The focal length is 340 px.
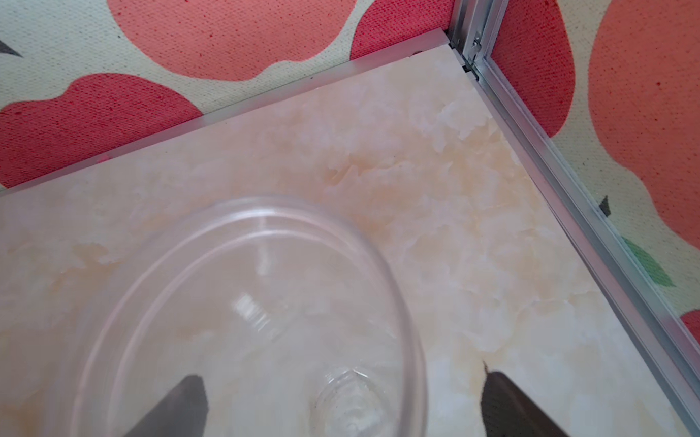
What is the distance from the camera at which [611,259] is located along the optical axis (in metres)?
0.266

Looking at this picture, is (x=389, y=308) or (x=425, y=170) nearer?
(x=389, y=308)

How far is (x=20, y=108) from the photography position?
258 mm

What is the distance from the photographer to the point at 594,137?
0.892 ft

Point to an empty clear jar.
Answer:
(254, 324)

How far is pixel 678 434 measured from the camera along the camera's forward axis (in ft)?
0.627

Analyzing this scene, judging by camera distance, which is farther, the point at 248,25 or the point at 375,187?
the point at 248,25

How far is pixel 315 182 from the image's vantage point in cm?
25.7

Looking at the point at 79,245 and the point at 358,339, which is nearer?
the point at 358,339

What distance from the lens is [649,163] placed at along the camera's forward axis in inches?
9.38

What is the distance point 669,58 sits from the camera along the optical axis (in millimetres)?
203

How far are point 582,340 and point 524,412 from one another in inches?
6.24

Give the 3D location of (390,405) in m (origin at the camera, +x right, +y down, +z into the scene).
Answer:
(0.023, 0.100, 0.202)

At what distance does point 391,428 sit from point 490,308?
0.291 feet

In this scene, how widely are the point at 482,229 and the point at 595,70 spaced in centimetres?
14.1

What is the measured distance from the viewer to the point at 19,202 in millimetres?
269

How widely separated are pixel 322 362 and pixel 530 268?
0.144 m

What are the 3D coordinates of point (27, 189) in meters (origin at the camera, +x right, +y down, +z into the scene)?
(-0.270, -0.023, 0.274)
